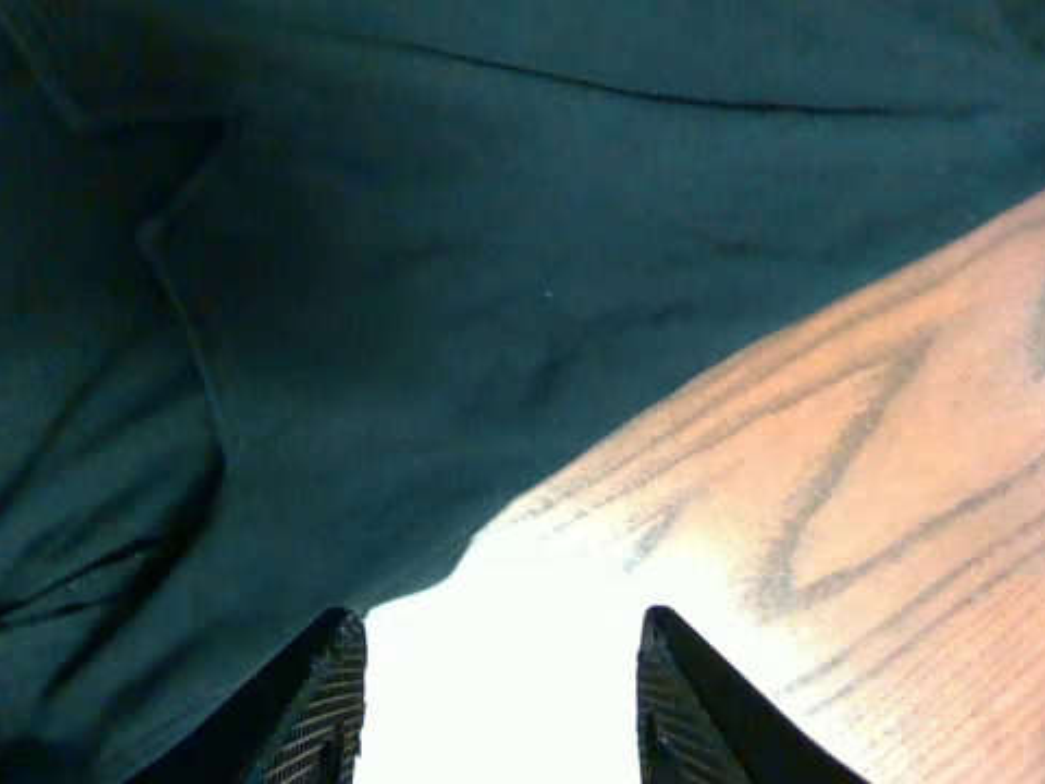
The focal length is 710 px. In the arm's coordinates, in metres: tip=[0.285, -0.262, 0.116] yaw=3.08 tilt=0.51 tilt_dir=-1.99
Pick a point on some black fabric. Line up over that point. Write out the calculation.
Black fabric: at (257, 264)
Going straight down, the gripper lands at: (407, 510)
Offset right in the picture ~ -0.046 m
Offset up in the picture ~ 0.073 m
Picture right, in the arm's axes = (cos(yaw), sin(yaw)) = (cos(3.08), sin(3.08)) = (-0.998, 0.062)
Picture up, in the arm's axes = (-sin(yaw), cos(yaw)) = (-0.062, -0.998)
Move = offset right * picture right + offset up * picture up = -0.046 * (-0.998, 0.062) + 0.073 * (-0.062, -0.998) = (0.041, -0.076) m
New position = tip + move = (0.285, -0.262) + (0.041, -0.076) = (0.326, -0.338) m
Length of the move = sqrt(0.041**2 + (-0.076)**2) = 0.086 m
Lined up already (within 0.02 m)? 0.086 >= 0.02, so no
